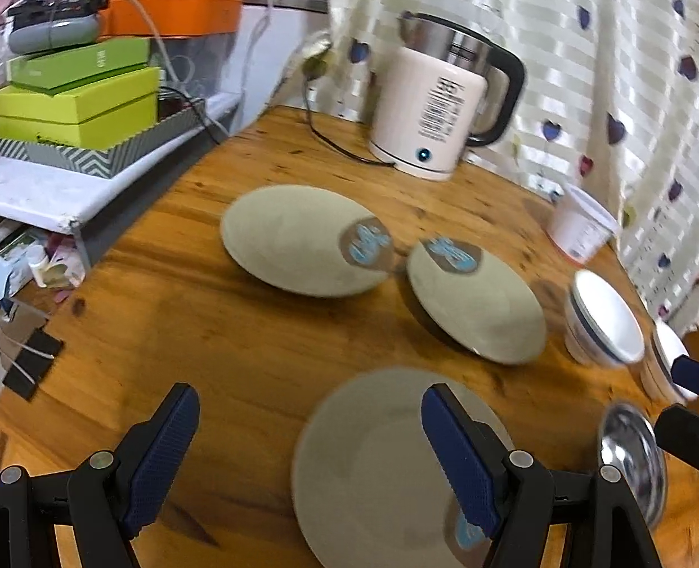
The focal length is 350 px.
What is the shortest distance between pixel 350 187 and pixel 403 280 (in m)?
0.15

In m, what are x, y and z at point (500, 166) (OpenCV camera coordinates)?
(0.308, -0.236, 0.624)

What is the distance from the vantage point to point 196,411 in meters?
0.10

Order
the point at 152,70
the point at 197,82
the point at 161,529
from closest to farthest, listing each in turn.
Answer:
1. the point at 161,529
2. the point at 152,70
3. the point at 197,82

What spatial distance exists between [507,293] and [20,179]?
1.934 ft

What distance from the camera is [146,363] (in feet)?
0.61

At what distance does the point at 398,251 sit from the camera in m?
0.34

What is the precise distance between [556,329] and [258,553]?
1.139 feet

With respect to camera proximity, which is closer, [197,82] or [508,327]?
[508,327]

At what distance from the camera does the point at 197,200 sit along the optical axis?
12.30 inches

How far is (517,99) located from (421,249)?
354 mm

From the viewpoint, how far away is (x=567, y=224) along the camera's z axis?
45.2 cm

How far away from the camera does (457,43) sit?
14.28 inches

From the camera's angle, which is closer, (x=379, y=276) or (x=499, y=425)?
(x=499, y=425)

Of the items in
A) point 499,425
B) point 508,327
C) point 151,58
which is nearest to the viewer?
point 499,425

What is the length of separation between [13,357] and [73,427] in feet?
0.24

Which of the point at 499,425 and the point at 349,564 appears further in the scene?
the point at 499,425

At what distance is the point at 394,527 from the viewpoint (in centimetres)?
15.5

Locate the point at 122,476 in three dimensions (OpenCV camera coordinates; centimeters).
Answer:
(-5.0, 4.4, 5.7)

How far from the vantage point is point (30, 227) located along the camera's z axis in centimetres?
47.7

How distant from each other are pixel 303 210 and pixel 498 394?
237 millimetres

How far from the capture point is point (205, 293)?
0.24 m

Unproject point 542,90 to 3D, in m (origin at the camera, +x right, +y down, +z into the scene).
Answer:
(0.395, -0.381, 0.532)
